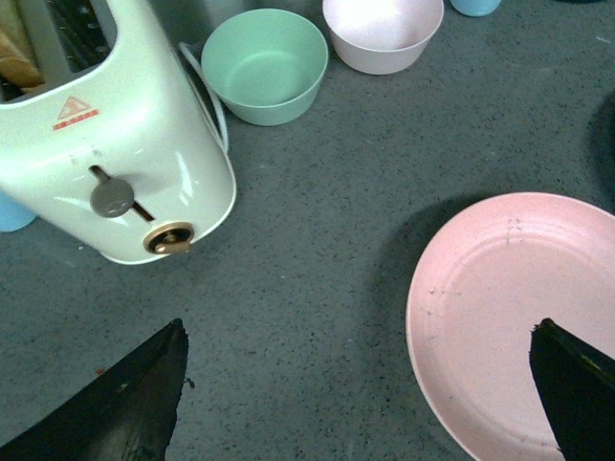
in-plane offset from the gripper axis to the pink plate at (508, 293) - 0.148 m right / 0.136 m down
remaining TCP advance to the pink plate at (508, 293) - 0.201 m
